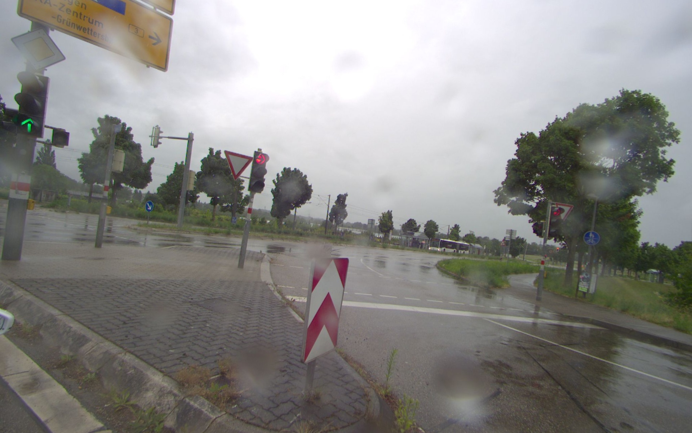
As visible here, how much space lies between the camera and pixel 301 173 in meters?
51.6

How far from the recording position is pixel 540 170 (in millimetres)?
18265

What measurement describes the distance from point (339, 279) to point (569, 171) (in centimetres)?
1417

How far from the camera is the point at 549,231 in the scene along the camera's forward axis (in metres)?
13.2

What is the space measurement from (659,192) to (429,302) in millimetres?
16106

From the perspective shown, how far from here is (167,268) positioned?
331 inches

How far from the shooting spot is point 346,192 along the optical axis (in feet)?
262

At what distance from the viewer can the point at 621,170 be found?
648 inches

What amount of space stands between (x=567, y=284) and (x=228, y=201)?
5265 centimetres

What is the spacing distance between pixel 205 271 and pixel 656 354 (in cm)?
1016

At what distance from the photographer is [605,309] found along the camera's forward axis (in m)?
14.0

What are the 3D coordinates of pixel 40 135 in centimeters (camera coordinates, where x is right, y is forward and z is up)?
(-579, 670, 164)

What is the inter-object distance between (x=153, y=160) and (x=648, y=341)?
42227 millimetres

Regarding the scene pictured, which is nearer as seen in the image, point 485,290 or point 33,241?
point 33,241

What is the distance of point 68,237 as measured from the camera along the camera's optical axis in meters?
11.8

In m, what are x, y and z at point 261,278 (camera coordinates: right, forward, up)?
(-2.25, 9.35, -1.31)

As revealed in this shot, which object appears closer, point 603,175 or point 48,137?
point 48,137

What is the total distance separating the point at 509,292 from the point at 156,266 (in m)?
13.1

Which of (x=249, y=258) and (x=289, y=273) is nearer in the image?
(x=289, y=273)

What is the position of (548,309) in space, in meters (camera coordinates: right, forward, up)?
(6.62, 11.73, -2.64)

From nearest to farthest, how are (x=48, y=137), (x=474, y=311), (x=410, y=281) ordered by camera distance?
(x=48, y=137) → (x=474, y=311) → (x=410, y=281)

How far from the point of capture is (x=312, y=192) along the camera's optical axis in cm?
5108

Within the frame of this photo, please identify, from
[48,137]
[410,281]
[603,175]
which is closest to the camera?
[48,137]
